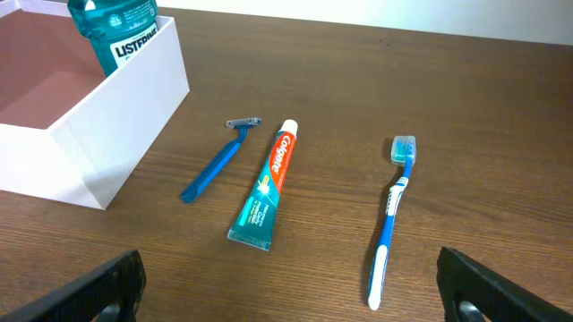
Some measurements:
How far do I need to slide sideways to line up with the blue razor @ x=242, y=124?
left 5.0 cm
How far do I need to slide sideways to line up with the blue toothbrush @ x=403, y=157?
right 12.3 cm
How far do I need to slide sideways to line up with the toothpaste tube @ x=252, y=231?
left 2.7 cm
how far do I still have to push forward to be even with the toothpaste tube
around 11.9 cm
What forward advance puts the fingertips level with the blue razor @ x=242, y=124?
around 24.9 cm
camera to the blue toothbrush @ x=403, y=157 distance pls
around 30.2 cm
